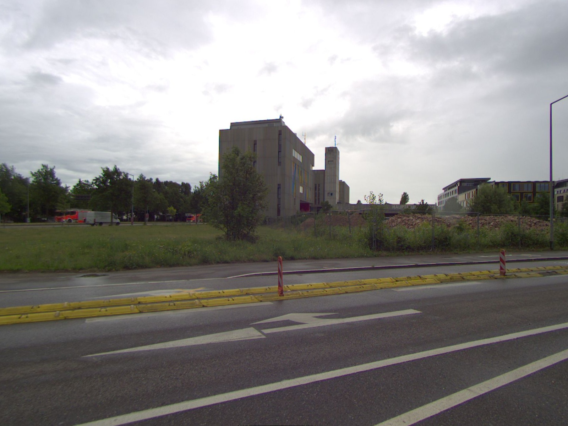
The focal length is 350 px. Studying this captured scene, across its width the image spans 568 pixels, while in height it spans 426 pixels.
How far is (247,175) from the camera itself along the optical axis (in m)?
19.0

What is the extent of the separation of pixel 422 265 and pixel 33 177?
88284 millimetres

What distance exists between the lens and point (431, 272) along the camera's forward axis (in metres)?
9.82

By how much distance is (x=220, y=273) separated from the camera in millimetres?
9595

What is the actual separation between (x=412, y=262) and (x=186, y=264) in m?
7.84

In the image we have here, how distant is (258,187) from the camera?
19.1m

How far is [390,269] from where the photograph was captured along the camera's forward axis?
1111cm

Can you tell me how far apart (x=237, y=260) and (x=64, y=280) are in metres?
5.13

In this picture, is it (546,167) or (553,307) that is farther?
(546,167)

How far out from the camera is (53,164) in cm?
7905

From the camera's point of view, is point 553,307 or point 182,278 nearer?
point 553,307

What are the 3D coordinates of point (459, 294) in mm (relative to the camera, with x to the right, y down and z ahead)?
(3602, 1600, 7215)

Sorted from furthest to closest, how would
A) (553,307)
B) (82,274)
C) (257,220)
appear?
(257,220) → (82,274) → (553,307)

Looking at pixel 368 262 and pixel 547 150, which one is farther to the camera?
pixel 547 150

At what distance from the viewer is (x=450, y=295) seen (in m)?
7.03

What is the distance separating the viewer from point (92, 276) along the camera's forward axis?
10.2m

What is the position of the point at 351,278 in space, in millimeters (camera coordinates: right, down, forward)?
(1793, 1652, 9248)

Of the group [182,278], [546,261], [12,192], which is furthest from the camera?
[12,192]

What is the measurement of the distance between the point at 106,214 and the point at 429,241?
62.7 metres

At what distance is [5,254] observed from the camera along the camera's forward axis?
1124 cm

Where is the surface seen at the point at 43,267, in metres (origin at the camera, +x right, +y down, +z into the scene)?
(-6.57, 1.44, 9.44)

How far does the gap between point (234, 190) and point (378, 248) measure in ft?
30.1

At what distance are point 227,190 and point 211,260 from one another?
8.37 metres
